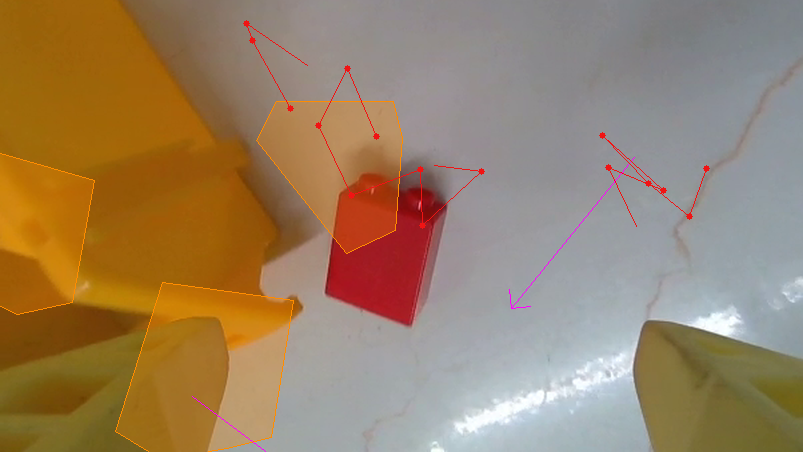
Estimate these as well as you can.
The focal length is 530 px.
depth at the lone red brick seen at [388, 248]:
162mm.
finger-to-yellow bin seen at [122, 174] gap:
103mm.
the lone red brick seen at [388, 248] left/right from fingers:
13mm to the left.
